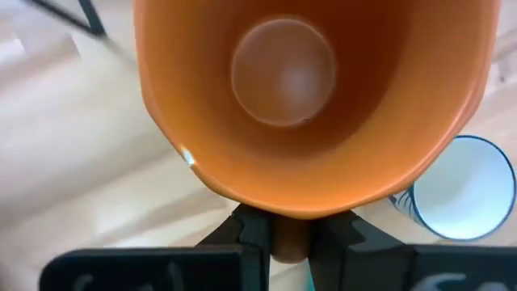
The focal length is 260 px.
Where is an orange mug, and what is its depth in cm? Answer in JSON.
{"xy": [313, 96], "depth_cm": 15.1}
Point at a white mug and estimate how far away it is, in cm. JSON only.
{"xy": [458, 199], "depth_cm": 21.2}
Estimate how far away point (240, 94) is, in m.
0.15
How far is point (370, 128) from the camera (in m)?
0.10
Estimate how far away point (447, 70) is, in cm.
7.4
